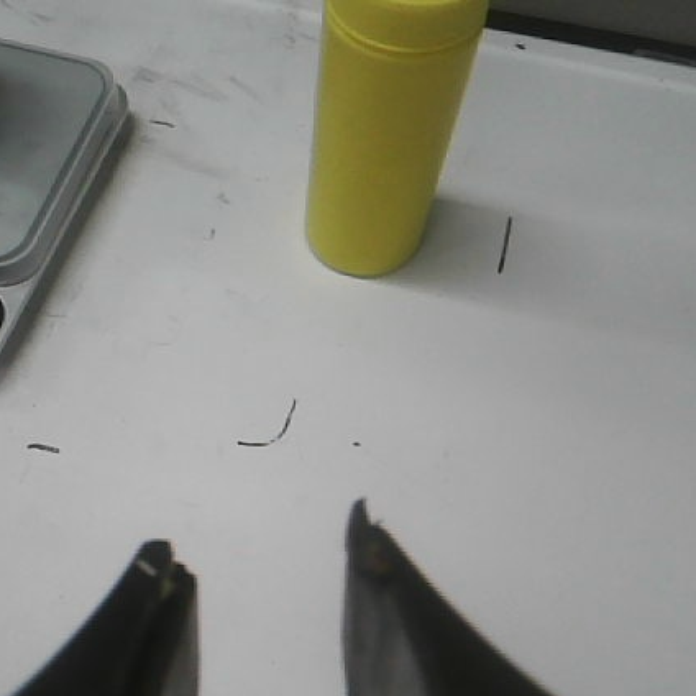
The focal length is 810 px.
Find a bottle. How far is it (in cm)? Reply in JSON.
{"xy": [396, 56], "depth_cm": 29.5}
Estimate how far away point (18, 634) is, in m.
0.340
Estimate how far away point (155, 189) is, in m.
0.453
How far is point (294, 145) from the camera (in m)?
0.472
